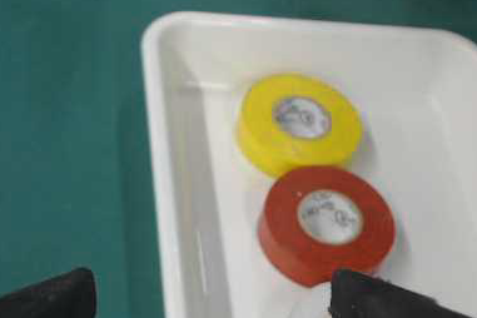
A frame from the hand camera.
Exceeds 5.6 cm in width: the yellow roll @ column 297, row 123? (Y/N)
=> Y
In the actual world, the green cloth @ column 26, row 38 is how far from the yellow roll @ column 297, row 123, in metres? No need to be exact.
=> 0.17 m
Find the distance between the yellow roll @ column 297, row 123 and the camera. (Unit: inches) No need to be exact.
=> 19 in
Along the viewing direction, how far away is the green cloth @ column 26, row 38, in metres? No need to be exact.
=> 0.50 m
